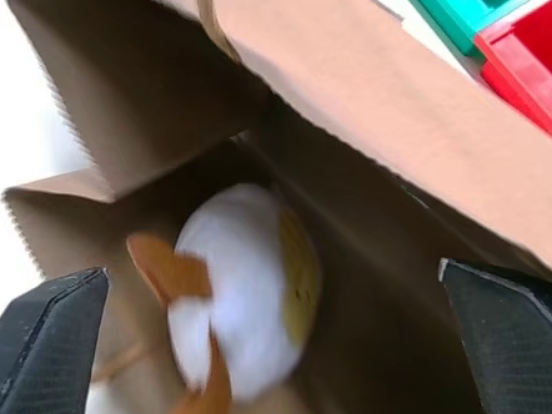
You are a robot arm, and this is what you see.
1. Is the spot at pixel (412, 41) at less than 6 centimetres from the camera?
No.
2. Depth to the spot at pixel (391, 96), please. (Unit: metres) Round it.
0.12
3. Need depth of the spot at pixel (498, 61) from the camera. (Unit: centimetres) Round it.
45
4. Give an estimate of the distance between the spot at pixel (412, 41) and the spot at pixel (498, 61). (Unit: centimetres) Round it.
35
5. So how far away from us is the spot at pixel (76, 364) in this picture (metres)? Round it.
0.08
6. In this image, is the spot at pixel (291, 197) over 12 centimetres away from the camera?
Yes.
